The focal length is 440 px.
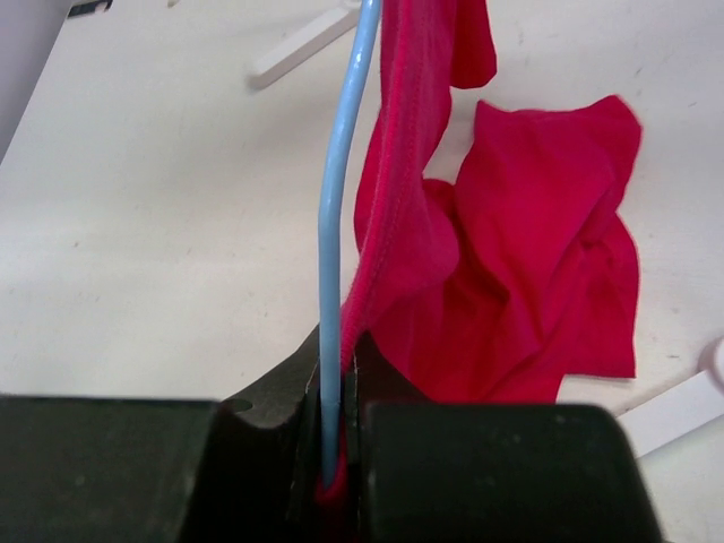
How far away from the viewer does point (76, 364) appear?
53.7cm

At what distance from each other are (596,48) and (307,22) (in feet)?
1.221

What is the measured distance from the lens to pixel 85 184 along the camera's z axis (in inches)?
25.42

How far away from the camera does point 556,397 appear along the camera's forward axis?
35.3 centimetres

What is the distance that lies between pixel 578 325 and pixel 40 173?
2.589 ft

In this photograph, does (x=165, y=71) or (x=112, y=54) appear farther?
(x=112, y=54)

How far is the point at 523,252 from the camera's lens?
1.215 feet

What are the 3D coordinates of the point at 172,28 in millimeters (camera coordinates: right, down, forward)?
(-306, -401, 705)

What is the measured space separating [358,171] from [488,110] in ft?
0.489

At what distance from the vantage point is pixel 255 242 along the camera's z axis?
0.509 m

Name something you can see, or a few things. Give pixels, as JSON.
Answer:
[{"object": "thin blue hanger", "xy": [329, 230]}]

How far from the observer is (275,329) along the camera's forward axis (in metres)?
0.463

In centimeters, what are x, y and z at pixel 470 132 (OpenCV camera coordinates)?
(11.3, -15.3, 46.5)

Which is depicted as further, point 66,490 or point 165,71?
point 165,71

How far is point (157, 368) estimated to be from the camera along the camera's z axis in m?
0.495

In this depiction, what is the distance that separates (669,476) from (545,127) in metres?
0.302

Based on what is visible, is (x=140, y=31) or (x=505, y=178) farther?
(x=140, y=31)

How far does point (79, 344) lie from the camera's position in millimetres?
546
